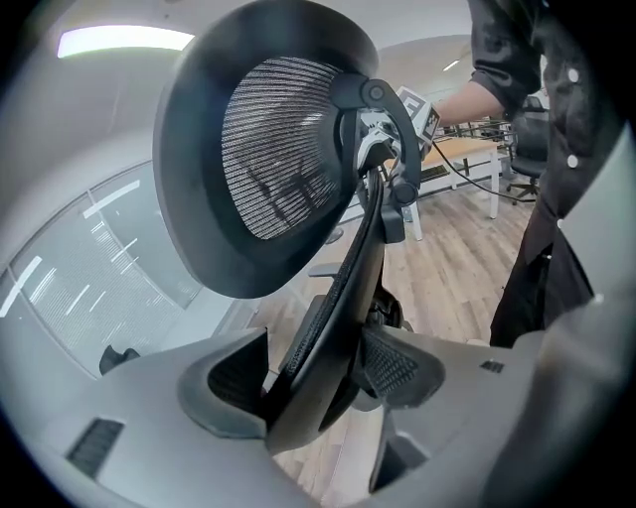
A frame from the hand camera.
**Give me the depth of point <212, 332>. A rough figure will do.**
58 cm

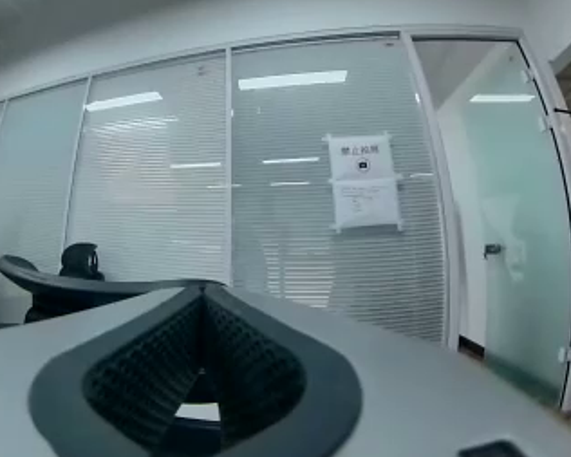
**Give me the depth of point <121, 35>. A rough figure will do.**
141 cm

